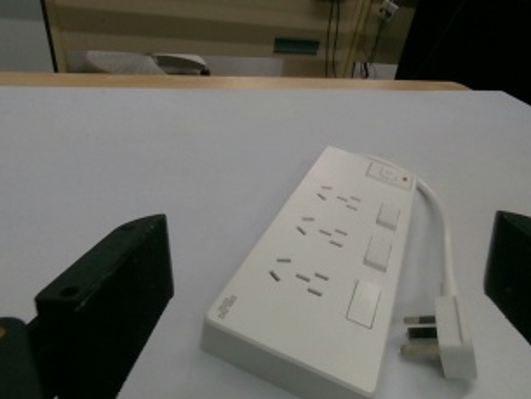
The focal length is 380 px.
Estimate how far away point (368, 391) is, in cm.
16.5
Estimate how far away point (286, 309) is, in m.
0.191
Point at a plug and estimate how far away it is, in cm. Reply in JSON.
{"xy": [439, 335], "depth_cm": 19.0}
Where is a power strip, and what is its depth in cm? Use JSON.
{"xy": [298, 317], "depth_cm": 18.8}
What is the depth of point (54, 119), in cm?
34.4
